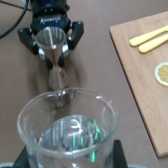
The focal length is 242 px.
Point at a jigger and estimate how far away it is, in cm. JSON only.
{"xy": [54, 48], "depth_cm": 39.1}
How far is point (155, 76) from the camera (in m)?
0.497
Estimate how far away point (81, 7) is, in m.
0.698
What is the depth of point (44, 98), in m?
0.145
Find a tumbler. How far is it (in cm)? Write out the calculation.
Position in the image: (68, 145)
Edge pixels: (27, 150), (112, 150)
Size in pixels = 112 − 27 = 85 px
Real size ≈ 4.6 cm
Distance = focal length × real size ÷ size in pixels = 242 × 4.6 ÷ 85 = 13.1 cm
